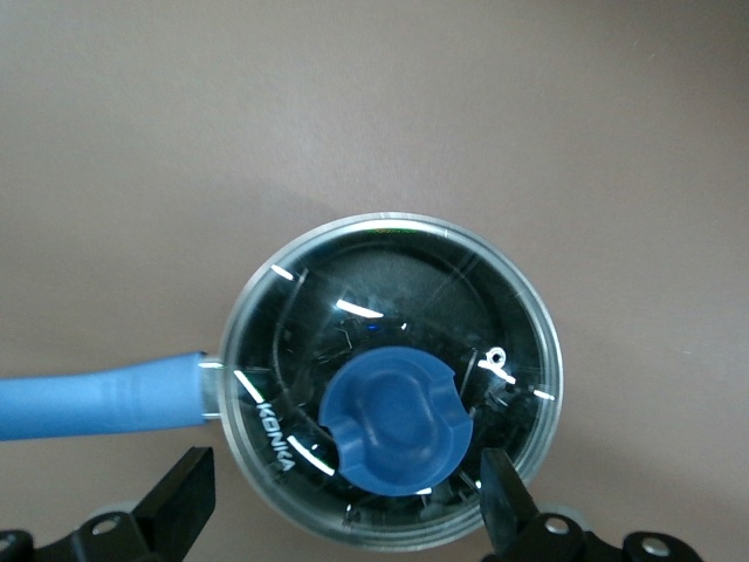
What translation vector, in centimeters, points from the camera to the lid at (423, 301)? Axes: x right, y down, z forward.
(2.8, 1.0, 28.2)
Find the blue knob in the camera frame (x right, y down, z forward) and report its coordinates in centimeters.
(0.7, 5.4, 19.1)
